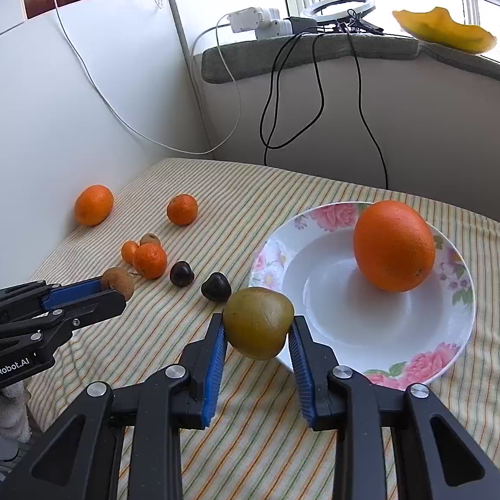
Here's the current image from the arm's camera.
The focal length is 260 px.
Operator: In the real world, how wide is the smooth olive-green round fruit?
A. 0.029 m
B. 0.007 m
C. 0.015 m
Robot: A. 0.029 m
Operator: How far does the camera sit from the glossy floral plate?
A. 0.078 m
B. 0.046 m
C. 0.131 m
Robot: C. 0.131 m
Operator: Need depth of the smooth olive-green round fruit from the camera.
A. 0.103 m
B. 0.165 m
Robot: A. 0.103 m
